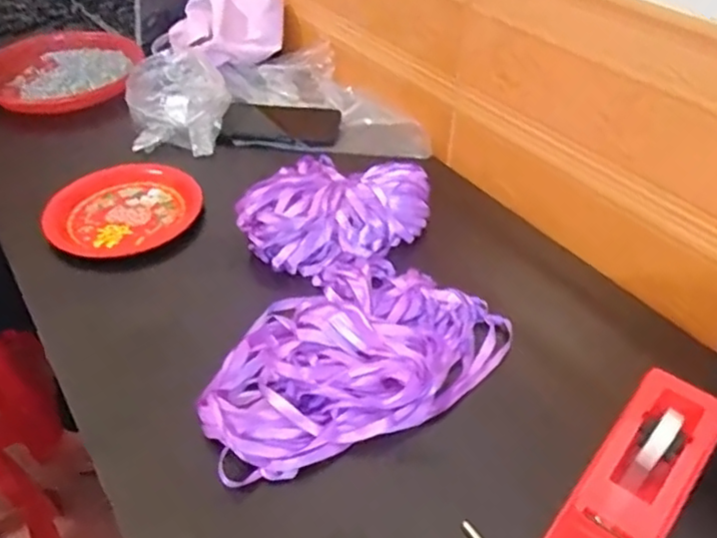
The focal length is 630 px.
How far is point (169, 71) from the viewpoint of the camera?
2.993 ft

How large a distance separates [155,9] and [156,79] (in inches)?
9.87

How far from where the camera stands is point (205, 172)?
83.3 centimetres

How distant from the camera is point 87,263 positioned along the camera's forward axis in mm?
683

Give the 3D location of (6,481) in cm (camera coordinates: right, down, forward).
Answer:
(-71.1, 42.9, 128.0)

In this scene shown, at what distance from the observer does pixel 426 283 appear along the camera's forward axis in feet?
1.98

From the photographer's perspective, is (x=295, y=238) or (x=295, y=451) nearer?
(x=295, y=451)

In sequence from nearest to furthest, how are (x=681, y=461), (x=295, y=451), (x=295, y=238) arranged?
1. (x=681, y=461)
2. (x=295, y=451)
3. (x=295, y=238)

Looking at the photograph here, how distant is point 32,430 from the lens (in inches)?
49.98

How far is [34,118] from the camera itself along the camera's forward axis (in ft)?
3.10

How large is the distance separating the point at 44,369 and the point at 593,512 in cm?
114.3

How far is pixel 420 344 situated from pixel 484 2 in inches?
14.77

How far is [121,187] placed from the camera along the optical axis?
29.98 inches

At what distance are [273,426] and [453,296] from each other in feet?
0.70

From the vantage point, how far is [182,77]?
921 mm

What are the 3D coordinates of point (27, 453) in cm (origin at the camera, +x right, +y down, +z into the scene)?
(-66.9, 37.2, 128.1)

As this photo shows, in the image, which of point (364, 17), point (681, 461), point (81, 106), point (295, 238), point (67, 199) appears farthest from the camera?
point (364, 17)

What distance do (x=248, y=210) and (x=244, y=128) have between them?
0.26m

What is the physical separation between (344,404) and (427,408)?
0.07 metres

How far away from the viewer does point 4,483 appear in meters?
1.28

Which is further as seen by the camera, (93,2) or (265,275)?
(93,2)

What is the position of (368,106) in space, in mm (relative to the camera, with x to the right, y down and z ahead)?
(14, -233, 907)

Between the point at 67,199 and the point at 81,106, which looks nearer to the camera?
the point at 67,199
